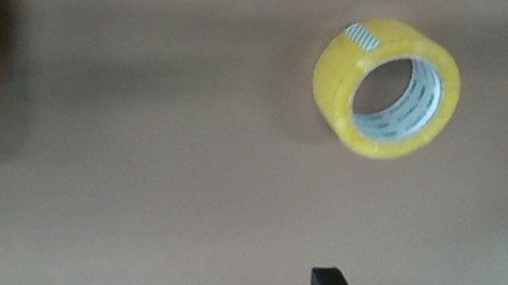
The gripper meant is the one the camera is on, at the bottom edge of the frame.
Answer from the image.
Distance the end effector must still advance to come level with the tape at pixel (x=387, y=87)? Approximately 34.3 cm
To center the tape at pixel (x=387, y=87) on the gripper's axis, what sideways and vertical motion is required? Right by 19.5 cm / up by 1.4 cm
